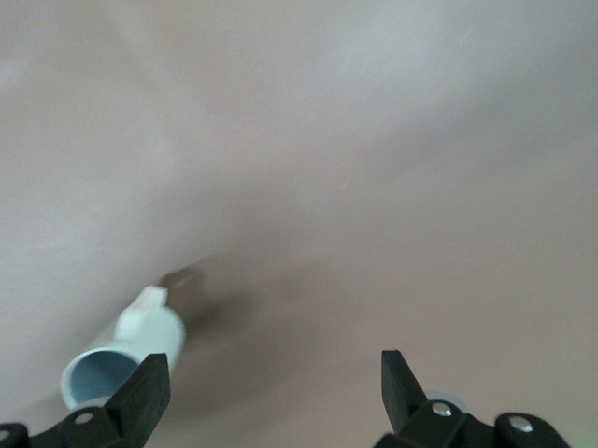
Is the target, the cup, left or right of where the fingers are?
[A] left [B] right
[A]
Along the gripper's pointing direction, how far is the fingertip plane from the cup?
[A] 6.7 in [B] 4.0 in
[A]
